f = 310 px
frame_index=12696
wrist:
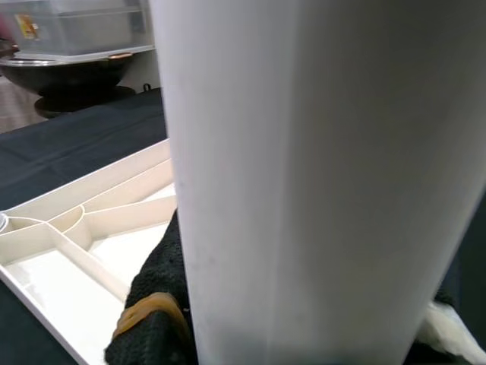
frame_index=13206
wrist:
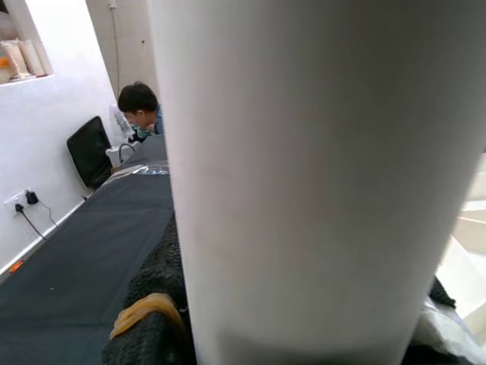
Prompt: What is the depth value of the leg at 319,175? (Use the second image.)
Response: 0.044 m

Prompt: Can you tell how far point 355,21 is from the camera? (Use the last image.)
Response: 0.035 m

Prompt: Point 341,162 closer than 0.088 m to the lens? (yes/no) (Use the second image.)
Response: Yes

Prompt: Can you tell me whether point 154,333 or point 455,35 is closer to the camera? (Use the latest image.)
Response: Point 455,35

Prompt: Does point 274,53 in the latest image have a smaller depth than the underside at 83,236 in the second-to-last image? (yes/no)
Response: Yes

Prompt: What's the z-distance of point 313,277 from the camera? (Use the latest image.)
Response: 0.048 m

